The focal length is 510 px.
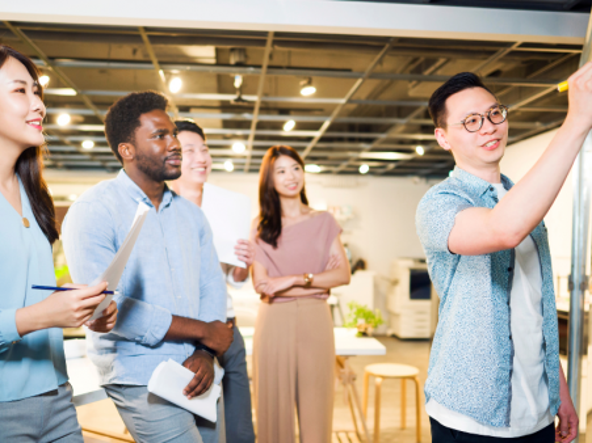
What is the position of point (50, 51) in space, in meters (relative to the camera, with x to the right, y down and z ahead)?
(-2.26, -1.57, 4.67)

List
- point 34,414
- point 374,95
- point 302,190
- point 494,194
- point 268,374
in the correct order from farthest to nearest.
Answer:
point 374,95
point 302,190
point 268,374
point 494,194
point 34,414

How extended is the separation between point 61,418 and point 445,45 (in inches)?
162

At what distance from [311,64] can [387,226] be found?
228 inches

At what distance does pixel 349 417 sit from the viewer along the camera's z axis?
14.5 ft

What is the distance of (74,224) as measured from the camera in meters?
1.40

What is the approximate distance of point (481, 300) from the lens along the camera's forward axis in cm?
118

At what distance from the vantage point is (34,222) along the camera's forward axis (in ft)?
3.85

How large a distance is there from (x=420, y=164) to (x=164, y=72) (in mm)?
5864

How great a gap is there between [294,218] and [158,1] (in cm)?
165

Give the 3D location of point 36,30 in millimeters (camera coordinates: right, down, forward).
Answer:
(-2004, -1473, 3905)

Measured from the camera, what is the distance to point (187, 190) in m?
2.46

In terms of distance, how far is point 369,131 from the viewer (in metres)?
7.30

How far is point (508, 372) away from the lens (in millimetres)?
1175

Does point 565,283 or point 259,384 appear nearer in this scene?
point 259,384

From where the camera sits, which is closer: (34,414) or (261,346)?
(34,414)

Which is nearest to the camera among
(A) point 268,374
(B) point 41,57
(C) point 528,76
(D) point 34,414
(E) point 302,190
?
(D) point 34,414

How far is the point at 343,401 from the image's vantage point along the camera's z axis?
4.78 metres

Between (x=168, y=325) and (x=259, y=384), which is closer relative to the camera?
(x=168, y=325)

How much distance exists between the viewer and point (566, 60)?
15.5 ft

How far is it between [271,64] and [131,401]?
415 cm

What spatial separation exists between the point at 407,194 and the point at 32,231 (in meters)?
10.0

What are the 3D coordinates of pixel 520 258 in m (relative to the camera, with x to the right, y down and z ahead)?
(0.54, 0.09, 1.27)
